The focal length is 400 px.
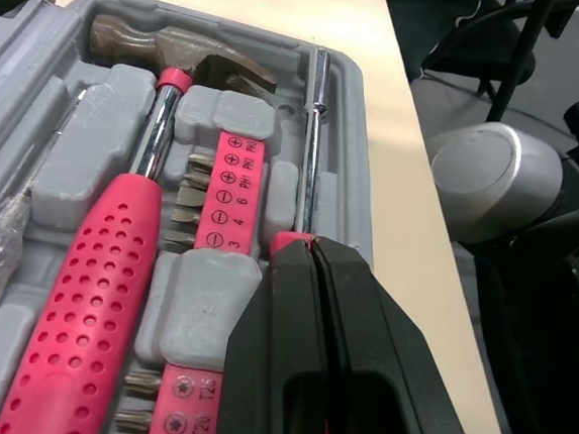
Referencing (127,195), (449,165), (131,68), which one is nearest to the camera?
(127,195)

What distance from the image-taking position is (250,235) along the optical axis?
0.379 feet

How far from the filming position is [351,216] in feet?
0.405

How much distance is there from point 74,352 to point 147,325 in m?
0.017

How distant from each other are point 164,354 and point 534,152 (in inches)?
10.82

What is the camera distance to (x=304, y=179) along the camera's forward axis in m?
0.133

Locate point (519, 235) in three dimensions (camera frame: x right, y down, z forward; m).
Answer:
(0.151, 0.012, 0.261)

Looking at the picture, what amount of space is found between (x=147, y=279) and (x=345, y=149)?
0.262ft

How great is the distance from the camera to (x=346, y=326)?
2.53 inches

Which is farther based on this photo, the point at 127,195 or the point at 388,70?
the point at 388,70

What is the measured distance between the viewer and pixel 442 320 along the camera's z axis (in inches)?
5.50

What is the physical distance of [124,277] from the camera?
0.320 ft

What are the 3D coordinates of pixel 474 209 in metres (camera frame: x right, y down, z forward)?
(0.127, -0.005, 0.273)

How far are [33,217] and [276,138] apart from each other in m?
0.080

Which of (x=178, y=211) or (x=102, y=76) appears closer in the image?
(x=178, y=211)

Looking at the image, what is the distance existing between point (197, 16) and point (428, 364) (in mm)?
160

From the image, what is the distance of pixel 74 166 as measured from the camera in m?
0.113

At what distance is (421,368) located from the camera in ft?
0.199

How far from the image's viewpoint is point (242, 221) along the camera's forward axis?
0.117 m

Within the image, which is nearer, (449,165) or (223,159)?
(223,159)

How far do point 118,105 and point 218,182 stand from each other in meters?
0.045

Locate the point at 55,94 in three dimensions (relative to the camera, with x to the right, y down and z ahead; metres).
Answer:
(-0.077, -0.040, 0.127)

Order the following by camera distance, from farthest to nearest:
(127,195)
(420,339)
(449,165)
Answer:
(449,165) → (127,195) → (420,339)
